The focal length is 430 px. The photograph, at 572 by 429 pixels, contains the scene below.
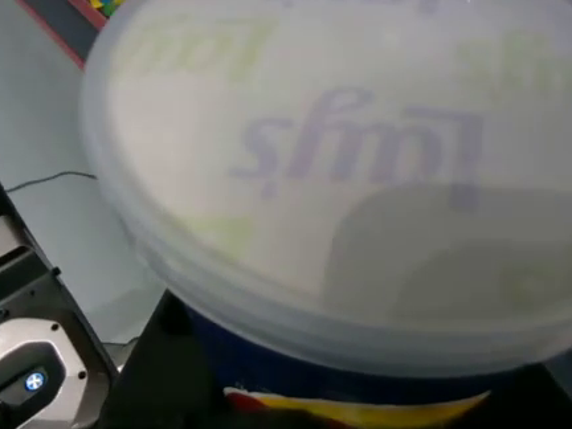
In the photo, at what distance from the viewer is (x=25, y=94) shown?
1701 millimetres

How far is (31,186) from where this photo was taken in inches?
59.54

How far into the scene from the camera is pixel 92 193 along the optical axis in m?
1.465

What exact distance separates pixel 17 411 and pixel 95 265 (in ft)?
3.087

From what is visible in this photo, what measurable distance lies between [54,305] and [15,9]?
6.623 ft

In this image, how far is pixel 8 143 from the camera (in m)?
1.592

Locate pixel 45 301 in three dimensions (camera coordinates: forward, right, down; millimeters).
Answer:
(504, -284, 103)

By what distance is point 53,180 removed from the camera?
1.515m

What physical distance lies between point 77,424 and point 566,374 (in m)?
0.642

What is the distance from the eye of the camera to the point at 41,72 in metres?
1.756

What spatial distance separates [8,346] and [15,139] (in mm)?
1388

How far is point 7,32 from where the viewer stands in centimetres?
188.0

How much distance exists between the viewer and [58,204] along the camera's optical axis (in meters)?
1.466

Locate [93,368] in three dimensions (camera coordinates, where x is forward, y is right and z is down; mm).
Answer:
(469, -212, 170)

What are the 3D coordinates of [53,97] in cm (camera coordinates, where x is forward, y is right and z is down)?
(168.6, -91.1, -45.9)

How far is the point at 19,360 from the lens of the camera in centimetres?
47.6
